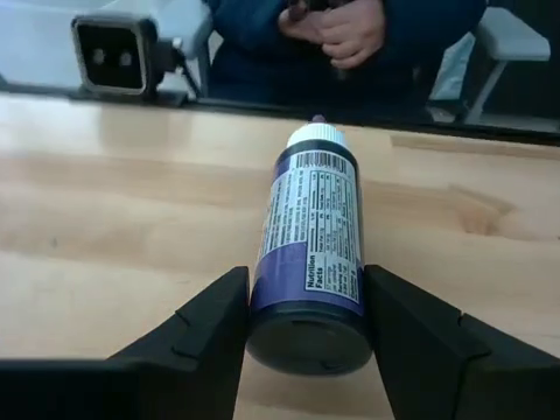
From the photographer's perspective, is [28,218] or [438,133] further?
[438,133]

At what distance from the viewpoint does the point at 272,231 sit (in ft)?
0.380

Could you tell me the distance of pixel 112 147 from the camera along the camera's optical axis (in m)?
0.223

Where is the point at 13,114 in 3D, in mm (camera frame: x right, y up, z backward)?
(-179, 64, -248)

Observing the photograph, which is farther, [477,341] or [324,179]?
[324,179]

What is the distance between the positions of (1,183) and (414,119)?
25.3 centimetres

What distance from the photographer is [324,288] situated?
92 millimetres

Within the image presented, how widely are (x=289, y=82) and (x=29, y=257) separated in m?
0.588

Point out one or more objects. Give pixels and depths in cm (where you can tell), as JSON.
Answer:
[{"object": "bottle", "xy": [313, 228], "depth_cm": 11.0}, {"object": "person", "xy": [347, 28]}]

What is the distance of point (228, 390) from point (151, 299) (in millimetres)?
79

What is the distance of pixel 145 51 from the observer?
23.1 centimetres

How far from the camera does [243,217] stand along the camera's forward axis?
182 mm

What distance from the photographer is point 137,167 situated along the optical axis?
0.209 metres

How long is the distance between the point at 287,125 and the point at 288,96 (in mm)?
456

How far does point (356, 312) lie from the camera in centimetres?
9.1

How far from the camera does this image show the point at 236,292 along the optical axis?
0.085 meters

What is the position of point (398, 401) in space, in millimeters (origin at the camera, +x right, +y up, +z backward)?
(26, -42, -82)
